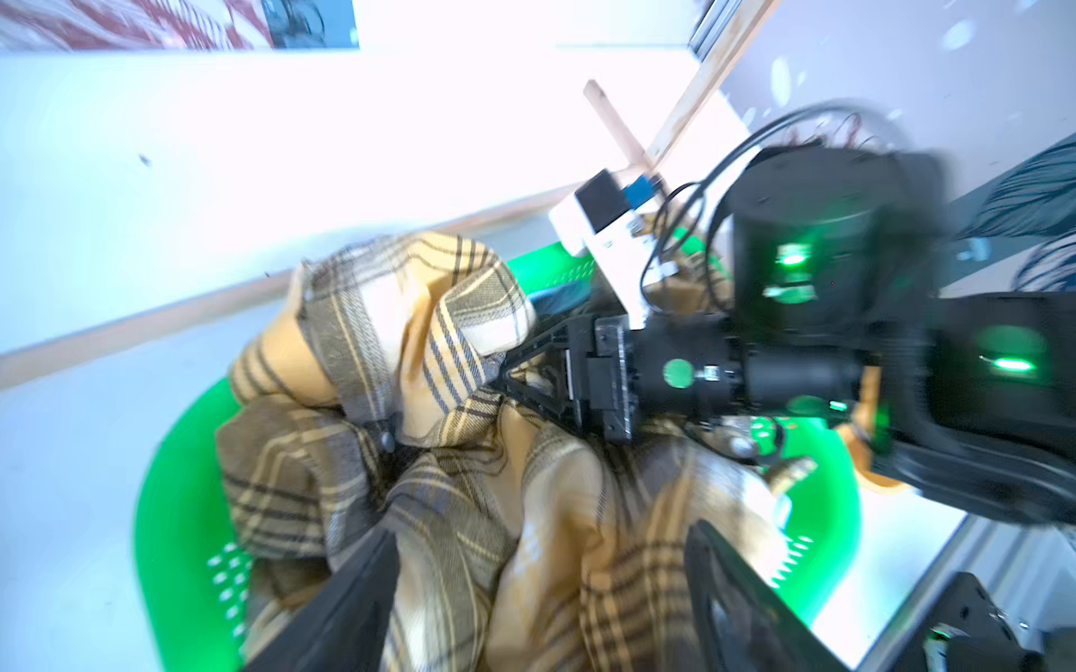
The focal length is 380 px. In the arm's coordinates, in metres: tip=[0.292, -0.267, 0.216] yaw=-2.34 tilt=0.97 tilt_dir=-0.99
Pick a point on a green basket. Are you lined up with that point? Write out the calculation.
Green basket: at (192, 563)
Going straight down, the gripper lands at: (472, 537)
Gap right in the image: about -0.115 m
Gap up in the image: about -0.009 m
Image right, in the arm's axes = (cos(yaw), sin(yaw)) = (cos(-2.34), sin(-2.34)) = (-0.696, -0.718)
Image up, in the arm's axes = (-sin(yaw), cos(yaw)) = (0.718, -0.696)
Move = gap right * image right + gap up * image up = -0.115 * (-0.696, -0.718) + (-0.009) * (0.718, -0.696) = (0.074, 0.089) m
Goal = tip + move = (0.292, -0.267) + (0.074, 0.089) = (0.366, -0.178) m
Distance to move = sqrt(0.074^2 + 0.089^2) = 0.116 m
Lined up (within 0.02 m)? 0.116 >= 0.02, so no
